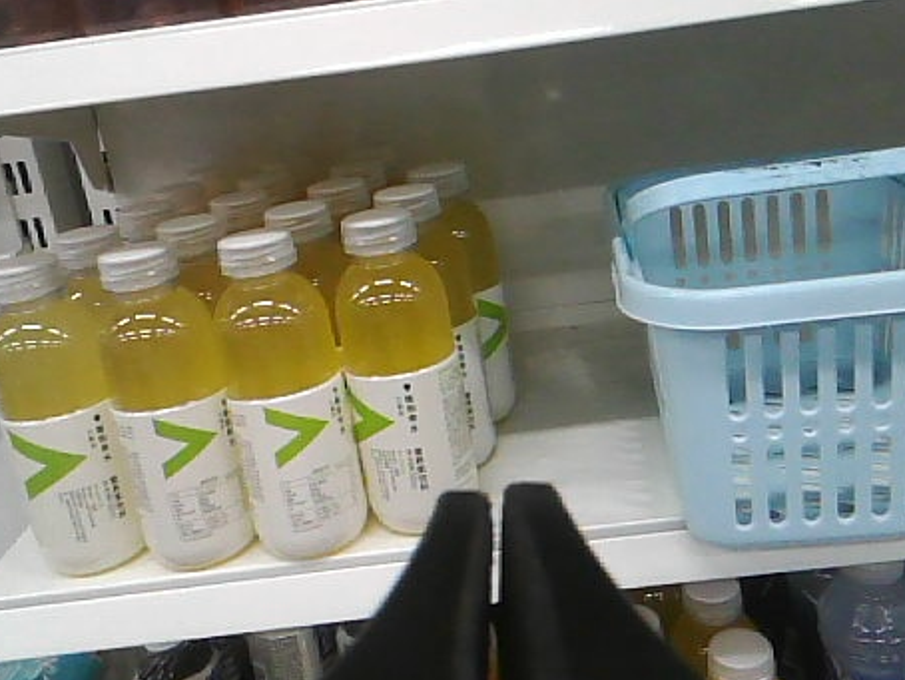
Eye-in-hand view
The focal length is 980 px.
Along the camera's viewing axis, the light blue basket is 43.3 centimetres out.
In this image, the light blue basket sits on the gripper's right.
